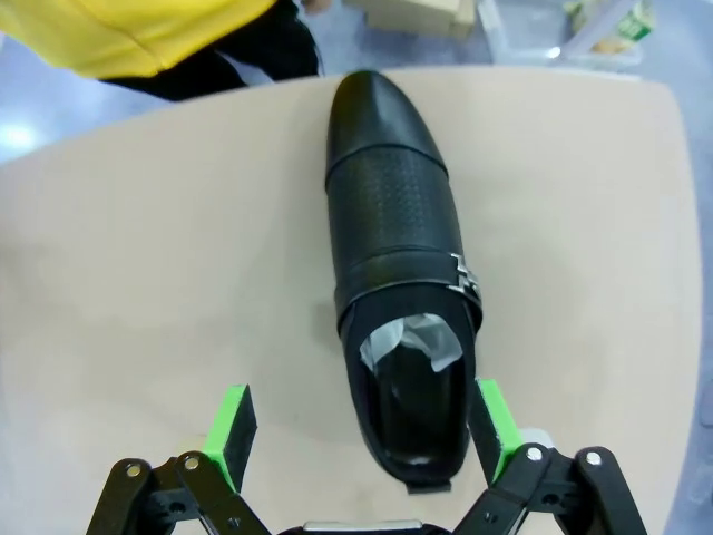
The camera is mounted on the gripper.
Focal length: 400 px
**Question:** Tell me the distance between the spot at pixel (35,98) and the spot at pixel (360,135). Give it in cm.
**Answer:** It's about 170.5 cm.

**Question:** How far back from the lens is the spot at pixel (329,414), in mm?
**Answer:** That's 295 mm.

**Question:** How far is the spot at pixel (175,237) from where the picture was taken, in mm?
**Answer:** It's roughly 294 mm from the lens.

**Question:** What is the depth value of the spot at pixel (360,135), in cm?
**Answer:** The spot at pixel (360,135) sits about 24.7 cm away.

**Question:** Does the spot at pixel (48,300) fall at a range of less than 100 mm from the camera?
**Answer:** no

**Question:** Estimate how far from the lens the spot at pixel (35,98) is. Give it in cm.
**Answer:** Roughly 114.7 cm from the viewpoint.

